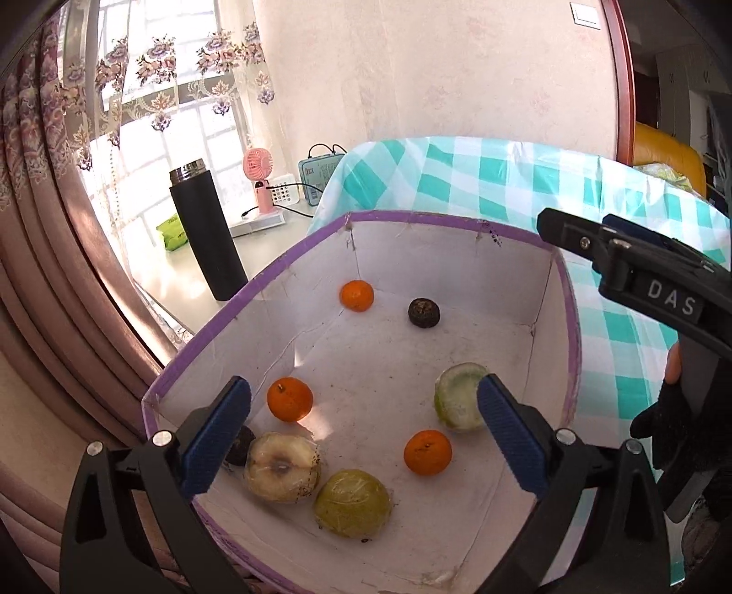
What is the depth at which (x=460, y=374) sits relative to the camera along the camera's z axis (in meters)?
0.227

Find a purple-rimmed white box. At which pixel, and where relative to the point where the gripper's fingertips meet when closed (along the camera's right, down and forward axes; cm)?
(284,270), offset (-8.1, -6.5, 14.3)

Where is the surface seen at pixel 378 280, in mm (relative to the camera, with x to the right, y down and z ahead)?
(17, -27, 375)

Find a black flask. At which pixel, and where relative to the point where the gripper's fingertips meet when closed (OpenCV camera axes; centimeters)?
(206,229), offset (-22.1, -13.5, 21.0)

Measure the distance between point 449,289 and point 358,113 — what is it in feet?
2.213

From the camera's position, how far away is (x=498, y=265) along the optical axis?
0.280 metres

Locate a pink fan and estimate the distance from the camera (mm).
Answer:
[260, 183], 650 mm

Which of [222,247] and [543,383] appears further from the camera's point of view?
[222,247]

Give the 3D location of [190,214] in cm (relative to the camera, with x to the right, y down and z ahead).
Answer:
(-23.7, -11.6, 31.7)

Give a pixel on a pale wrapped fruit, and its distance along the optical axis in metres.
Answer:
[282,467], 0.187 metres

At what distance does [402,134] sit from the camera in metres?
0.906

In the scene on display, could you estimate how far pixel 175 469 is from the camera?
0.055 meters

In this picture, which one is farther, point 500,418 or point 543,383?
point 543,383

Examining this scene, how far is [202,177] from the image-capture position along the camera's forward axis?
30.5 cm

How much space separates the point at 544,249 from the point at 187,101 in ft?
3.582

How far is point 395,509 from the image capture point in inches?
6.96

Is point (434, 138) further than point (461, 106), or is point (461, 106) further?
point (461, 106)

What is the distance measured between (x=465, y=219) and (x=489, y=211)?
0.205 meters

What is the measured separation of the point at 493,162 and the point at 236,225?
58.3cm

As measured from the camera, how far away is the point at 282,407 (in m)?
0.236

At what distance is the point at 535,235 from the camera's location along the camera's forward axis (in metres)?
0.235
